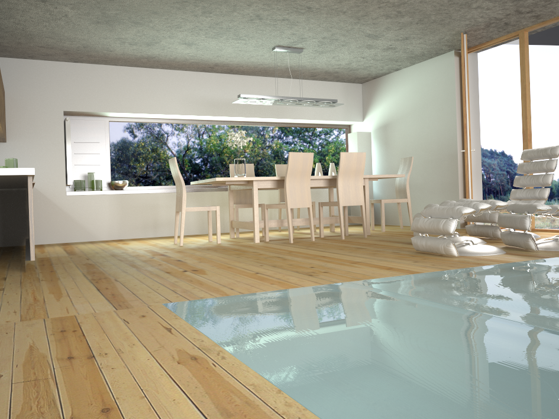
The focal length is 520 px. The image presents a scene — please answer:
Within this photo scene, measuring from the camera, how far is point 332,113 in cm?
887

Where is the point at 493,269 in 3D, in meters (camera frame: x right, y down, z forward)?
(1.39, 0.39, 3.44)

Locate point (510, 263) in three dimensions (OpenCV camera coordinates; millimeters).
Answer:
(1601, 376, 3660)

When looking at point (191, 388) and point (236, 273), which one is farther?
point (236, 273)

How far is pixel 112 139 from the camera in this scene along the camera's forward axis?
7.71 meters

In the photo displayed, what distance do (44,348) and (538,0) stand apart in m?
5.60

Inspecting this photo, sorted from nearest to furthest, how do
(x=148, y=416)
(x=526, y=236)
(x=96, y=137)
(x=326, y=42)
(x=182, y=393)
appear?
1. (x=148, y=416)
2. (x=182, y=393)
3. (x=526, y=236)
4. (x=326, y=42)
5. (x=96, y=137)

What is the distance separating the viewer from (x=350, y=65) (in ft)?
25.7

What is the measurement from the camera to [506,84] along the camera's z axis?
69.9ft

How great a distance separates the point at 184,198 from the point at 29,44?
8.75ft

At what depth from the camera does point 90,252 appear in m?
5.53

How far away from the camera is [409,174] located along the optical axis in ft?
23.7

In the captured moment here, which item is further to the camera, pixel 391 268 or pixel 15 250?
pixel 15 250

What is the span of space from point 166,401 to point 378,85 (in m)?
8.02

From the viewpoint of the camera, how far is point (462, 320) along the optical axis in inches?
82.8

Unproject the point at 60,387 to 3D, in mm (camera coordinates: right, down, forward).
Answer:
(-617, 503, 1482)

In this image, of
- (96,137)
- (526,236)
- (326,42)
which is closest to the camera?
(526,236)

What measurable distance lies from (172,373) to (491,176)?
21622 millimetres

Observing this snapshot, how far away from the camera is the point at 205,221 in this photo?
25.9ft

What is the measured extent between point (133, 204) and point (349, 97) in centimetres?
408

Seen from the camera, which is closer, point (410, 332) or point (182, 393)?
point (182, 393)

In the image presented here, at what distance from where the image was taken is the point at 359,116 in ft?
29.9

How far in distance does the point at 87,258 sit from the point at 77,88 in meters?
3.16
